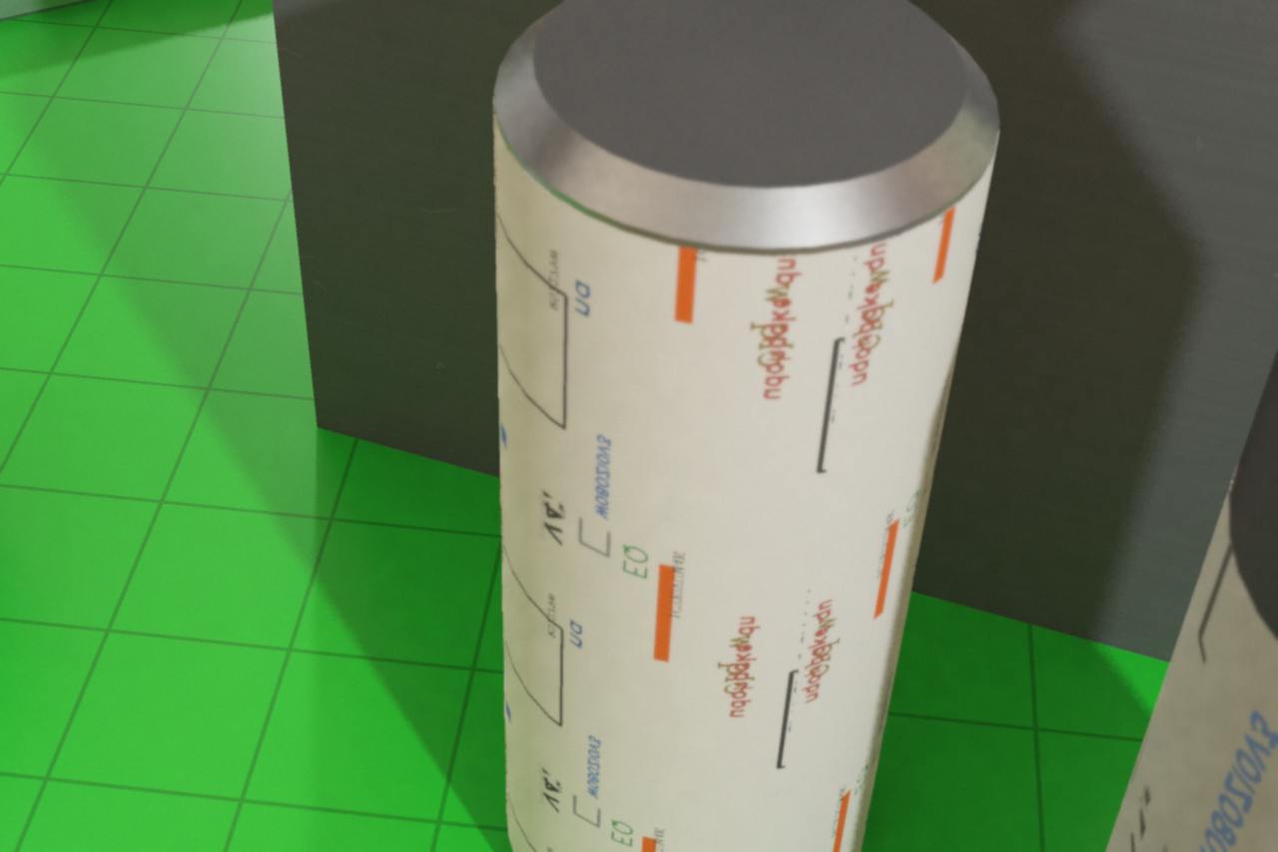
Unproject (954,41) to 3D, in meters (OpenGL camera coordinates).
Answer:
(0.034, 0.041, -0.206)

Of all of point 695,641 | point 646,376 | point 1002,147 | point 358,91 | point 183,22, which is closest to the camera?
point 646,376

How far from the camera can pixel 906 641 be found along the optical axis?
0.319 meters

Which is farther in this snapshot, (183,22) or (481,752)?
(183,22)

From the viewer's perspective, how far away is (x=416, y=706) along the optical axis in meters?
0.306

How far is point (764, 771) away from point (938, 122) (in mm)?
88

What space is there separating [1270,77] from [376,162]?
0.449 feet

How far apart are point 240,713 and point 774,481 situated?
0.433ft

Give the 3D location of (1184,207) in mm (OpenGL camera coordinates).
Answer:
(74, 30, -263)

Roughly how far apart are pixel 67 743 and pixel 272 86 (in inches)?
7.37

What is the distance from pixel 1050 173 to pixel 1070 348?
3.0 centimetres

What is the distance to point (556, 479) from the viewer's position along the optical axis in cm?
21.5

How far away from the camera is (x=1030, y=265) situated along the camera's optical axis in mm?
277

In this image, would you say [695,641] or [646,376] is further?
[695,641]

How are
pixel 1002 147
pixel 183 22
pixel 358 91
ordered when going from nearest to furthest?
1. pixel 1002 147
2. pixel 358 91
3. pixel 183 22

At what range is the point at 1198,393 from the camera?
282 millimetres

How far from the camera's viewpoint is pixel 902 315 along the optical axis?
0.195 metres

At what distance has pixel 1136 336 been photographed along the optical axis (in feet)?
0.915

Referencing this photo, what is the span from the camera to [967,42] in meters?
0.258

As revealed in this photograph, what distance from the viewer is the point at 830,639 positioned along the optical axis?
0.226 metres

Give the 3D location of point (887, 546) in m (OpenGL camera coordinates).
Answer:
(0.029, -0.014, -0.222)

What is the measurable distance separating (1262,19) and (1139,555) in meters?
0.096
